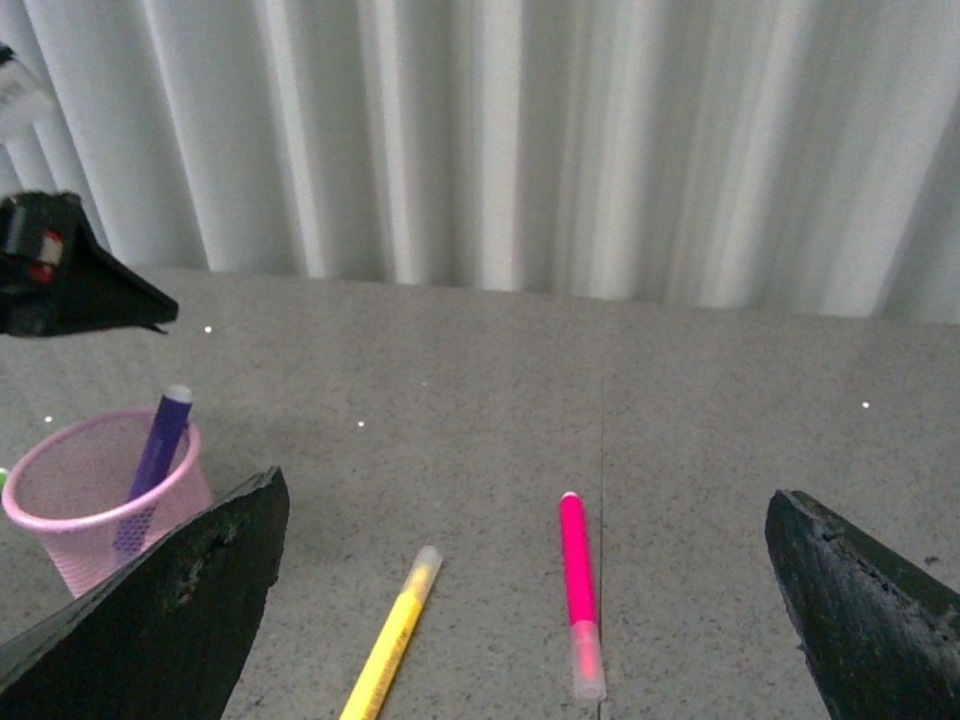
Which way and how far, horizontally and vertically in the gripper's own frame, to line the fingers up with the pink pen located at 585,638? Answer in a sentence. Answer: Aligning the claw with the pink pen located at 585,638 in the gripper frame takes 4.7 cm to the right and 21.0 cm down.
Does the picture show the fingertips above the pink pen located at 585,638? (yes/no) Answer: Yes.
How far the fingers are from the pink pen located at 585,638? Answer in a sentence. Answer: Measured from the fingertips, the pink pen located at 585,638 is 24.8 cm away.
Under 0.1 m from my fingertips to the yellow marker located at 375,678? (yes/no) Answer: No.
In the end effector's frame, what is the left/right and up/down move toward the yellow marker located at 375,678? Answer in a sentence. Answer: The alignment correction needed for the yellow marker located at 375,678 in the tool frame is 5.9 cm to the left and 20.7 cm down.
